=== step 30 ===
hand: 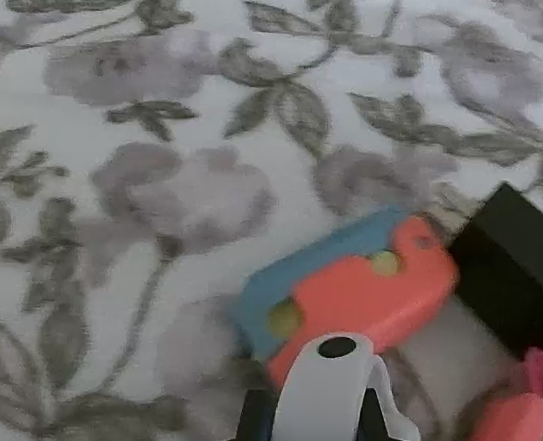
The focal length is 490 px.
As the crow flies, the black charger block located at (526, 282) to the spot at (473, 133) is 8.6 centimeters.
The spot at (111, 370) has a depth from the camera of 14.8 centimeters.
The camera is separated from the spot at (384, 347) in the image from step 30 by 14.4 centimeters.
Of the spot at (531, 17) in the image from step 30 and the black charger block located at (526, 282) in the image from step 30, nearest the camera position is the black charger block located at (526, 282) in the image from step 30.
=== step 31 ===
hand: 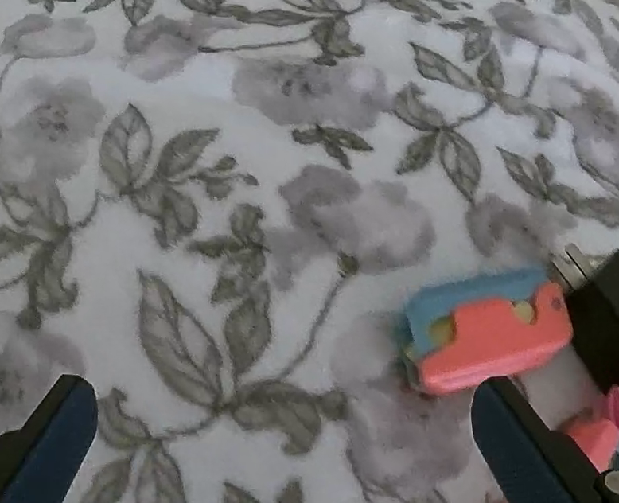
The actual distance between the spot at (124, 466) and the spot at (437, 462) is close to 12.0 centimeters.
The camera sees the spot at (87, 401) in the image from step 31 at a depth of 10.3 centimeters.
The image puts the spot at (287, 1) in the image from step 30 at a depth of 22.9 centimeters.
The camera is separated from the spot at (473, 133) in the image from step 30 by 19.8 centimeters.
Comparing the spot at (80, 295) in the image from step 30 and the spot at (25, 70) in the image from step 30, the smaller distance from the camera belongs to the spot at (80, 295) in the image from step 30.
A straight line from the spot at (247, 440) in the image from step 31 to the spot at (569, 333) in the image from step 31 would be 13.3 centimeters long.
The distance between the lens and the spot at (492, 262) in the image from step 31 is 20.5 centimeters.
